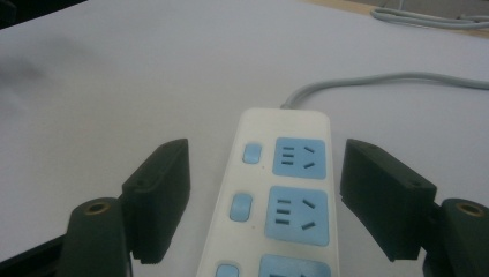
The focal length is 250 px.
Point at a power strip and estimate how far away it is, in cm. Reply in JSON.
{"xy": [272, 237], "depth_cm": 13.5}
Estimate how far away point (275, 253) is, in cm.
12.9
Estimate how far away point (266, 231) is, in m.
0.137
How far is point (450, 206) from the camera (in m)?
0.064
